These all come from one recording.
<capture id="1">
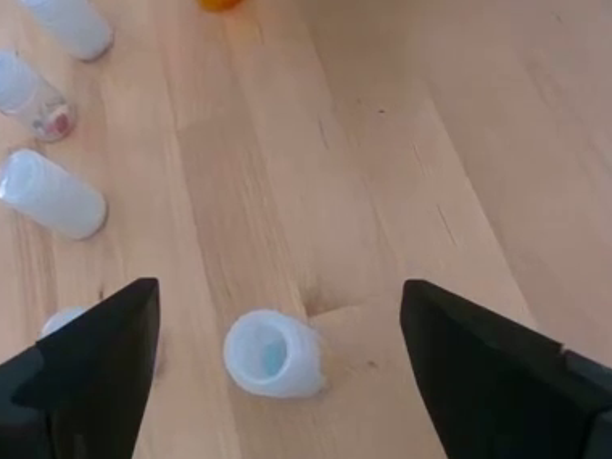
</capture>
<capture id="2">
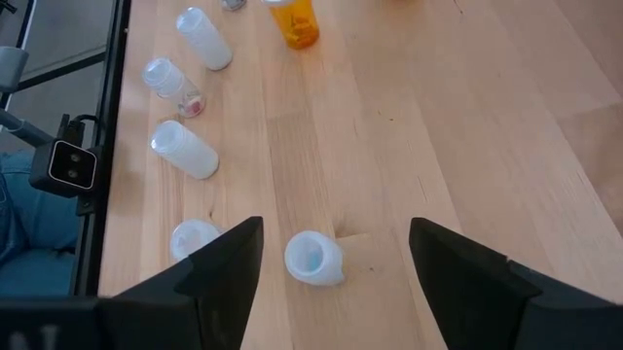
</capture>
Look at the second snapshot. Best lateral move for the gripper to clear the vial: right.
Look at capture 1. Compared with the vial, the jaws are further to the right in the image.
